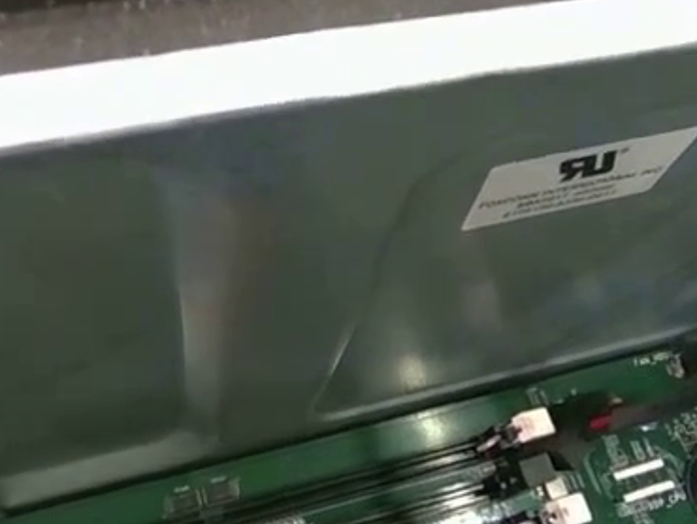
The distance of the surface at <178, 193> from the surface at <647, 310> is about 13.8 cm.
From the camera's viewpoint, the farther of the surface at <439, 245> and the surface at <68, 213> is the surface at <439, 245>.
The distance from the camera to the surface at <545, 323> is 16.3 cm.
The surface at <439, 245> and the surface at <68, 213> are 5.3 cm apart.
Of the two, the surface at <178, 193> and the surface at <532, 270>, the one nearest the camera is the surface at <178, 193>.
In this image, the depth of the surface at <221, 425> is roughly 16.0 cm.
